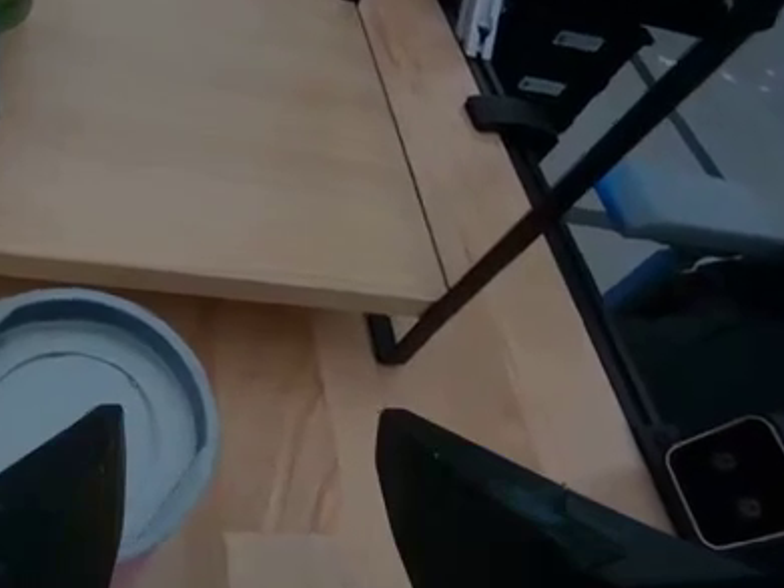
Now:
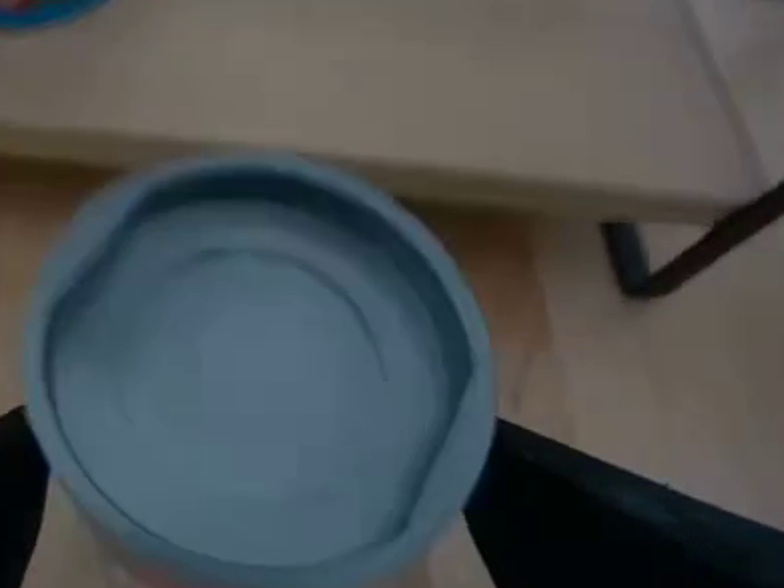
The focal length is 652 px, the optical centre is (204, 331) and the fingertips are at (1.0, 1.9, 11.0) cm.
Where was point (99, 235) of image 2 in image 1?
out of view
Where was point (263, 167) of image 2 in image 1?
[84, 300]
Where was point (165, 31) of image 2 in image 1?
[27, 169]
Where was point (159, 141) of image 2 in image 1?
[21, 257]
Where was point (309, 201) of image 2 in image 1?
[114, 322]
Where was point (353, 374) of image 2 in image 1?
[140, 429]
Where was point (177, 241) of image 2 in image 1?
[24, 348]
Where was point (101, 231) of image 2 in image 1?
out of view
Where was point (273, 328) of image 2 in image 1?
[88, 402]
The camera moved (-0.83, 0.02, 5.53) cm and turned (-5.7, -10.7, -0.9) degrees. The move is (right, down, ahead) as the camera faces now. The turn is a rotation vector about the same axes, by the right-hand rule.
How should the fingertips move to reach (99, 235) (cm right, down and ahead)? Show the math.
Same point in image 1: out of view, so can't triangulate
Estimated depth ≈ 9.1 cm
Right of the camera = (x − centre x) × depth / focal length = (99 − 204) × 9.1 / 652 = -1.5 cm
Down from the camera = (y − centre y) × depth / focal length = (235 − 331) × 9.1 / 652 = -1.3 cm
Offset = (right, down, depth) − fingertips = (-1.5, -1.3, 9.1) − (1.0, 1.9, 11.0) = (-2.5, -3.2, -1.9) cm
If I closed now, would that point be between the fingertips? no
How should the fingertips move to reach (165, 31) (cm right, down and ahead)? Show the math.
Same point in image 1: (27, 169)
Lens distortion: small
With the camera's turn undone = (27, 169) rotated by (5.7, 10.7, 0.9) degrees = (153, 103)
Parallax in y = 103 − 31 = 72 px
Pixels from centre = 103 − 331 = -228 px
Depth = (focal length × move down − pixels from centre × move ahead) / parallax = (652 × 0.02 − (-228) × 5.53) / 72 = (13.04 − (-1260.84)) / 72 = 1273.88 / 72 = 17.7 cm
Right of the camera = (x − centre x) × depth / focal length = (165 − 204) × 17.7 / 652 = -1.1 cm
Down from the camera = (y − centre y) × depth / focal length = (31 − 331) × 17.7 / 652 = -8.1 cm
Offset = (right, down, depth) − fingertips = (-1.1, -8.1, 17.7) − (1.0, 1.9, 11.0) = (-2.1, -10.0, 6.7) cm
If I closed now, would that point be between the fingertips? no
